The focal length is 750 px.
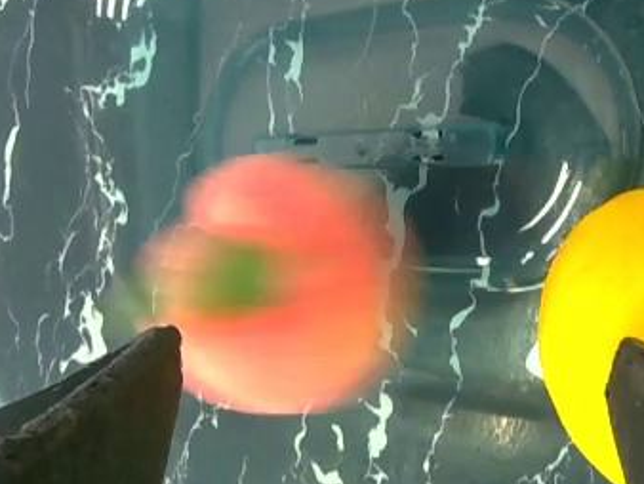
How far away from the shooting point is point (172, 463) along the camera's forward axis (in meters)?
0.378

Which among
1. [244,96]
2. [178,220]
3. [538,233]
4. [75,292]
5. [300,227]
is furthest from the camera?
[75,292]

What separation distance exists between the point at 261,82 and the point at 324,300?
129mm

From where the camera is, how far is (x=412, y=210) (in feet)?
0.878

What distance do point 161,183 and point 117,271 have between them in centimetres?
5.9

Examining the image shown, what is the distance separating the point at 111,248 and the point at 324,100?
15.5cm

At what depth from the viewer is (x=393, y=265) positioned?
27.6 cm

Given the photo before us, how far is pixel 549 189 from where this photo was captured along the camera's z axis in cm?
23.4

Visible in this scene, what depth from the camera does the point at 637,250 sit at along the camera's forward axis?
0.484 feet

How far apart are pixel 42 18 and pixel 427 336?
0.262 metres

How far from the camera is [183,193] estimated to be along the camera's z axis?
13.51 inches

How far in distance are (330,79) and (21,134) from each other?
215 mm

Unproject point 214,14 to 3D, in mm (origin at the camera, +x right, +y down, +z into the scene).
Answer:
(-44, -94, 316)

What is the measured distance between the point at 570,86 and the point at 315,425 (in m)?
0.173

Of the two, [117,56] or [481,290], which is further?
[117,56]

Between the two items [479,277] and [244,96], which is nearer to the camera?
[479,277]

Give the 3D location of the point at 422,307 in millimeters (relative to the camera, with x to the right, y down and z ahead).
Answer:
(37, 24, 271)

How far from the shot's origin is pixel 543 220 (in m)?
0.236

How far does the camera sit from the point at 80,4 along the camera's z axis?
372mm

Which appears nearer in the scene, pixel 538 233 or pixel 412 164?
pixel 538 233

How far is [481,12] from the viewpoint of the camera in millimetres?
241

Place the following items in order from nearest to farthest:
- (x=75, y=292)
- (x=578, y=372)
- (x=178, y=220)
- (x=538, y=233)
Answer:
(x=578, y=372) < (x=538, y=233) < (x=178, y=220) < (x=75, y=292)

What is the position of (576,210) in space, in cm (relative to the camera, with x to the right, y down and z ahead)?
(8.0, -1.0, 22.9)
